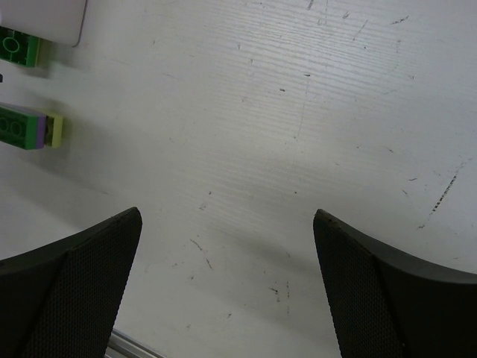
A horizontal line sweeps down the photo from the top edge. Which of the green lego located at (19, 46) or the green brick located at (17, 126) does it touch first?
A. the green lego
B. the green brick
A
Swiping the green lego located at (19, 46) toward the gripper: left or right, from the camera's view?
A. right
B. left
A
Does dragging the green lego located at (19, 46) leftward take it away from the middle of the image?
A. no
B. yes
B
